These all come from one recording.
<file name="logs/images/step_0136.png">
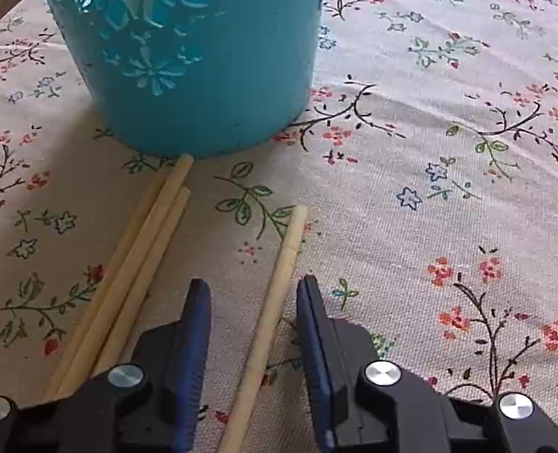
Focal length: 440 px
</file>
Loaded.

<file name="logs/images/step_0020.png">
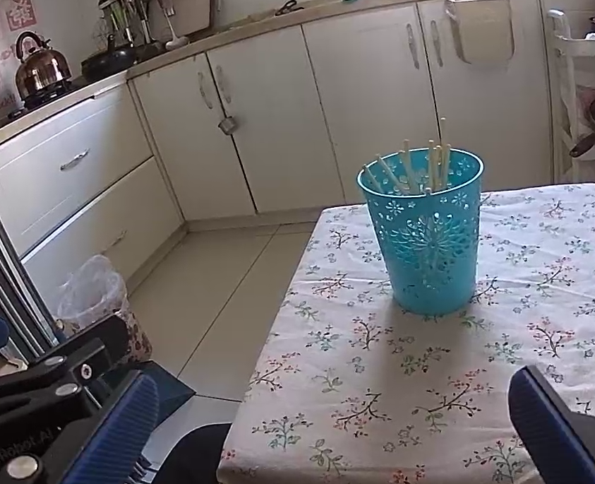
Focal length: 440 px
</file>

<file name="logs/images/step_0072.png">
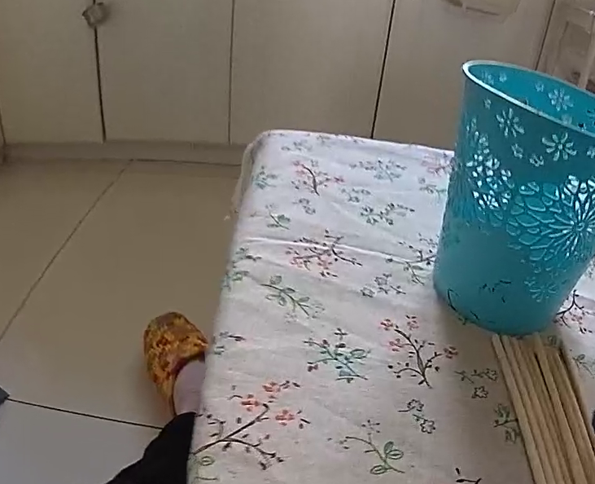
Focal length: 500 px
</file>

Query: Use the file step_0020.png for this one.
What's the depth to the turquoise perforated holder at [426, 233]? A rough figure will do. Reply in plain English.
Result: The turquoise perforated holder at [426, 233] appears at a camera distance of 414 millimetres.
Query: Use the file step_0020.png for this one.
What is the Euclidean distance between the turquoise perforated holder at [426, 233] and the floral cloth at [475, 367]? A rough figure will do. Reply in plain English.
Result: The estimated distance from the floral cloth at [475, 367] to the turquoise perforated holder at [426, 233] is 143 millimetres.
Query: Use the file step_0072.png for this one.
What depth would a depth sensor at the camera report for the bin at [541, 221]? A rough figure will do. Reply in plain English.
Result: The distance from the camera to the bin at [541, 221] comes out to 265 millimetres.
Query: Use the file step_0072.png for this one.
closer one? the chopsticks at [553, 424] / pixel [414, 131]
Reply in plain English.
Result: Looking at the chopsticks at [553, 424] and pixel [414, 131], the camera sits closer to the chopsticks at [553, 424].
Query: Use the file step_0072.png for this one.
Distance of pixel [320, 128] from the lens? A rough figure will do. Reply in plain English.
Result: The estimated depth of pixel [320, 128] from the camera is 1291 millimetres.
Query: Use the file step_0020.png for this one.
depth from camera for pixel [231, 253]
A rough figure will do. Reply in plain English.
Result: Pixel [231, 253] lies at roughly 1667 millimetres from the camera.
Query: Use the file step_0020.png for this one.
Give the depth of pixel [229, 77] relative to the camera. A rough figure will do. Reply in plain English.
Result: The distance between the lens and pixel [229, 77] is 1433 millimetres.
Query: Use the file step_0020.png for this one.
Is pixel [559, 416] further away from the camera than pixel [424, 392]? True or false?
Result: false
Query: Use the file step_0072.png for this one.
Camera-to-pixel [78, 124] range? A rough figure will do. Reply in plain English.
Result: Pixel [78, 124] has a depth from the camera of 1333 millimetres.
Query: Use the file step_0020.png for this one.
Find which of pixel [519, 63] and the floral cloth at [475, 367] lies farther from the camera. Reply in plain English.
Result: Measured from the camera, the farther of pixel [519, 63] and the floral cloth at [475, 367] is pixel [519, 63].
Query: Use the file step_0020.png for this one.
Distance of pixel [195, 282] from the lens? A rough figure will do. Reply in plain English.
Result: The distance between the lens and pixel [195, 282] is 1551 millimetres.
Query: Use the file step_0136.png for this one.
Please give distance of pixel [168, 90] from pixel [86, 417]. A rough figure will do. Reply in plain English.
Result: The estimated distance from pixel [86, 417] to pixel [168, 90] is 108 millimetres.
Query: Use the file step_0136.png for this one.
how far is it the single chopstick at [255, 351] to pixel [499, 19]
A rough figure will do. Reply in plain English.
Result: The single chopstick at [255, 351] and pixel [499, 19] are 249 millimetres apart.
